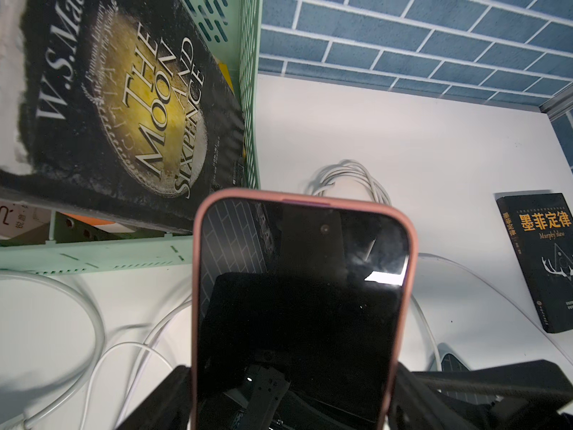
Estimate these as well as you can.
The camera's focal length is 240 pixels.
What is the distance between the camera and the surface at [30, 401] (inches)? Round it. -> 8
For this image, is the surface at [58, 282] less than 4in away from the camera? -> No
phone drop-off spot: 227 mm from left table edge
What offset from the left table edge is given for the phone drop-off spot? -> The phone drop-off spot is given as 227 mm from the left table edge.
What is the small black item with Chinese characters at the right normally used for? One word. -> Reading
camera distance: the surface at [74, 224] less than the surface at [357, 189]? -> Yes
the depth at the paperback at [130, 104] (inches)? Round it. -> 5
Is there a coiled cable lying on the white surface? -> Yes, there is.
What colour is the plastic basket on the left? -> Light green
